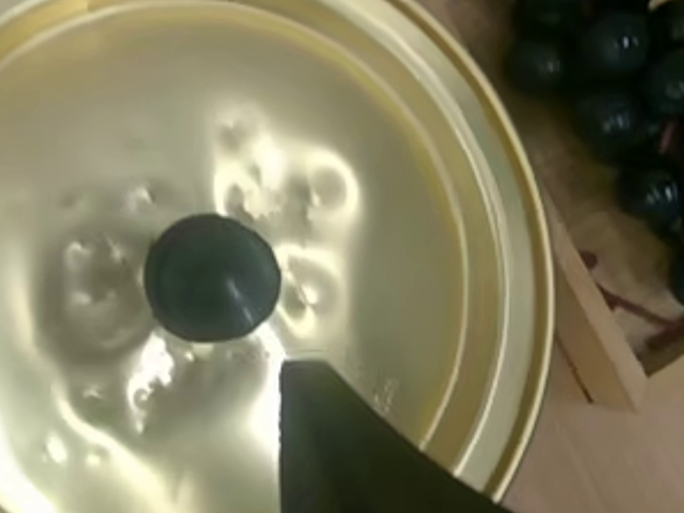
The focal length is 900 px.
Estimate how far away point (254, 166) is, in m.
0.208
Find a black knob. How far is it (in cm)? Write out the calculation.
Location: (210, 277)
Endpoints: (149, 299), (275, 257)
Span in pixels = √((275 - 149)² + (299 - 257)²) = 133 px
Actual span ≈ 2.7 cm
Distance = focal length · actual span / span in pixels = 900 · 2.7 / 133 = 18.3 cm
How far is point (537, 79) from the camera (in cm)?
26.7
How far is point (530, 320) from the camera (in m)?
0.217
